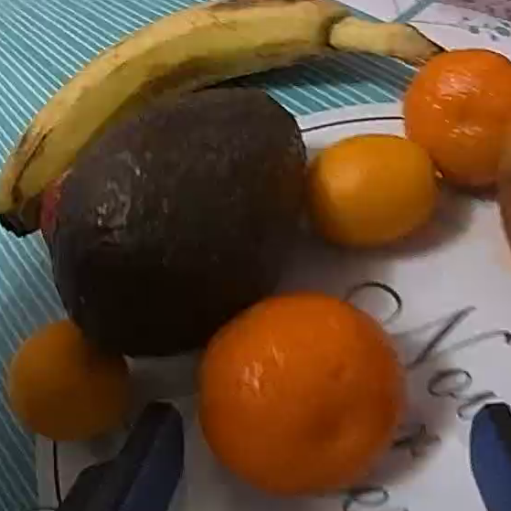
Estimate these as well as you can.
the orange located at (302,389) - width	4.4 centimeters
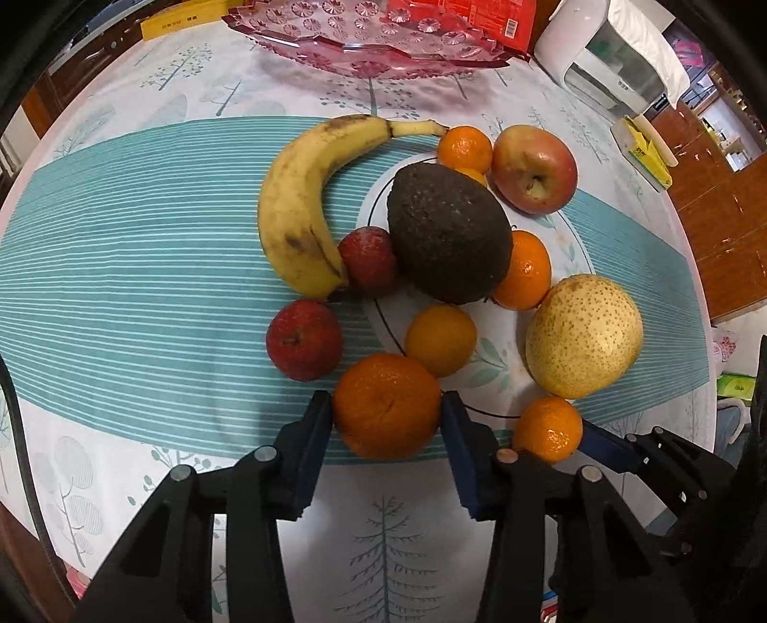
the large orange located at (387,404) - width	4.2 centimeters
